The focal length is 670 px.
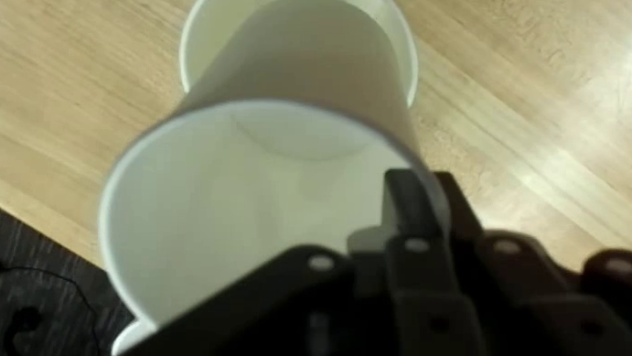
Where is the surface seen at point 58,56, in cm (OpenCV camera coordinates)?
(-12.7, -6.0, 32.5)

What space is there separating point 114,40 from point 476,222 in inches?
9.09

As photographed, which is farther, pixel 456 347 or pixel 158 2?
pixel 158 2

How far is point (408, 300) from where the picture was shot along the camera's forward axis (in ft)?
0.34

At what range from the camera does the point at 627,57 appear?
0.29 metres

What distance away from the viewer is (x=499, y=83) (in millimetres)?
308

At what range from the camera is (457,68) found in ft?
1.00

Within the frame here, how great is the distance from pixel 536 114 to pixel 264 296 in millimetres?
239

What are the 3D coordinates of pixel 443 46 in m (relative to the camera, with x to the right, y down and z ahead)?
(0.057, -0.059, 0.300)

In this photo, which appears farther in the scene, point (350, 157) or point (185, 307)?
point (350, 157)

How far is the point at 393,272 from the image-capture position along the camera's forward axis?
0.387 feet

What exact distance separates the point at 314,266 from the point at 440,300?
2.4cm

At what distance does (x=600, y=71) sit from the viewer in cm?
29.9

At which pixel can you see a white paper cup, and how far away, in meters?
[306,58], 0.168 meters

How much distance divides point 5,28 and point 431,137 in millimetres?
214

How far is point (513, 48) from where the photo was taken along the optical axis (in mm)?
297

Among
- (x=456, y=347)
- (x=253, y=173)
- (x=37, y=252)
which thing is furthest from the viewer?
(x=37, y=252)

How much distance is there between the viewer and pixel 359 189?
0.24 meters
